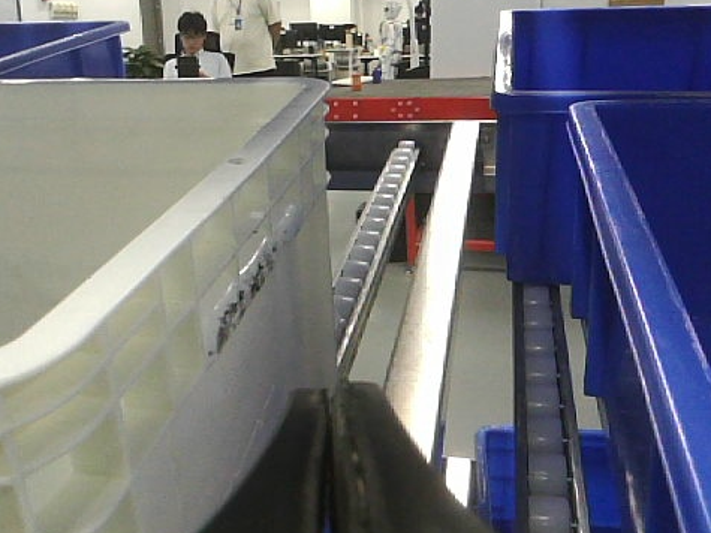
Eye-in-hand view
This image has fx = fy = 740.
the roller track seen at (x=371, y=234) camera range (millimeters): 791
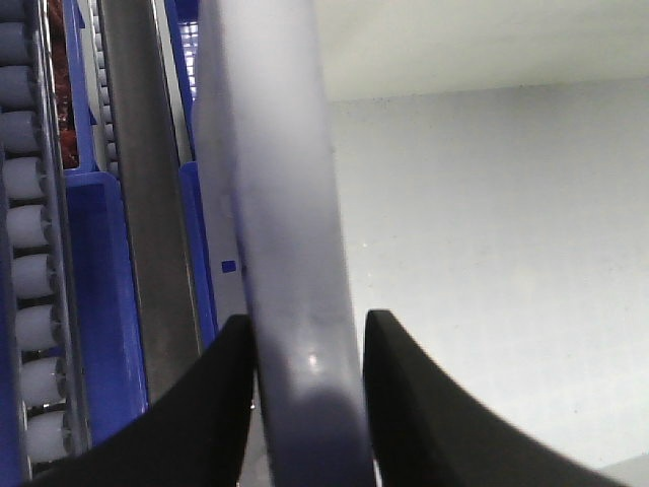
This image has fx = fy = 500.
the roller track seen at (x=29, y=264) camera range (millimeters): 345
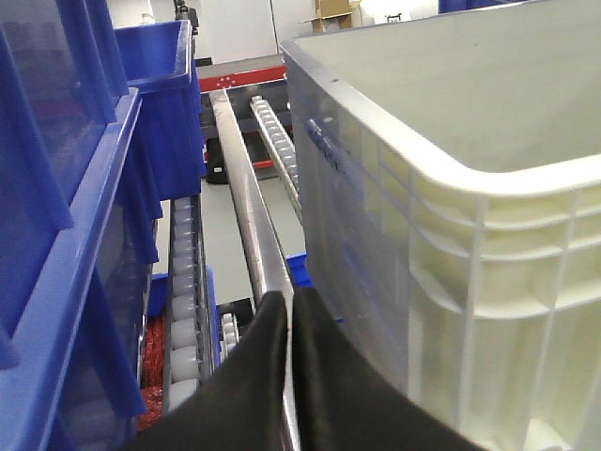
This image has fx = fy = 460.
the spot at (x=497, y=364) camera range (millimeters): 181
